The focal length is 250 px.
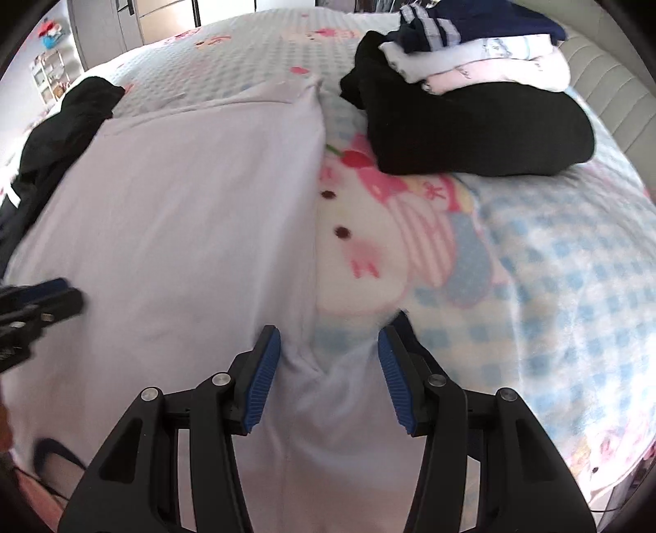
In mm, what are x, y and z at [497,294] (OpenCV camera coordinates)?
(170, 28, 207)

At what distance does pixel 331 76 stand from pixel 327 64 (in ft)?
0.29

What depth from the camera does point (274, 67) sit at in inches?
18.00

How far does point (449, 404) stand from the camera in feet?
0.21

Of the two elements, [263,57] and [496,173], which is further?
[263,57]

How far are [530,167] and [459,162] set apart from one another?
0.12 m

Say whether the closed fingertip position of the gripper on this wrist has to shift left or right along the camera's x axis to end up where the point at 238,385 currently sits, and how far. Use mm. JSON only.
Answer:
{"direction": "left", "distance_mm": 32}

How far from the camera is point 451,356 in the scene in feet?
0.63

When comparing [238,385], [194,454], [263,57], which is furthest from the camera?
[263,57]

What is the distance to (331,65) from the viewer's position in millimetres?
464

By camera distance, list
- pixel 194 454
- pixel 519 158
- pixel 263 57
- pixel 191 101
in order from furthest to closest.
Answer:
pixel 263 57 → pixel 191 101 → pixel 519 158 → pixel 194 454

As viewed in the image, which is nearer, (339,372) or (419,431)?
(419,431)

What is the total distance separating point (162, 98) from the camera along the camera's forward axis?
1.378 feet

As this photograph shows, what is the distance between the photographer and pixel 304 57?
491mm

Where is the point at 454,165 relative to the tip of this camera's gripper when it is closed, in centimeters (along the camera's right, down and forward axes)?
(15.7, -16.1, 13.2)

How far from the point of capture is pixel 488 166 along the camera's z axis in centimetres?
25.6

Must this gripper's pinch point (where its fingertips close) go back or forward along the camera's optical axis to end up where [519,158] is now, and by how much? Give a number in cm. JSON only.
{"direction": "forward", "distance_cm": 10.9}

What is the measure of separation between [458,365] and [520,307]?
0.286 ft

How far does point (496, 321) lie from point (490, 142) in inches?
8.35

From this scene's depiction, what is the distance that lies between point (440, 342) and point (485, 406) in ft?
0.48

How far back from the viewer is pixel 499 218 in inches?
9.27

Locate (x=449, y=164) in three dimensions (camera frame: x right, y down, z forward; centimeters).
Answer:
(15.0, -12.4, 26.2)

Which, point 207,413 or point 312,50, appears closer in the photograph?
point 207,413

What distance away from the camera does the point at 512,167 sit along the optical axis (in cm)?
25.0

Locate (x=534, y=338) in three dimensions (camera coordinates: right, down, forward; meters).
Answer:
(0.200, 0.069, 0.173)

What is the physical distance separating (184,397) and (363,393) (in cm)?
13.3

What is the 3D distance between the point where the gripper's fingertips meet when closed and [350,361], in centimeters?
6.0
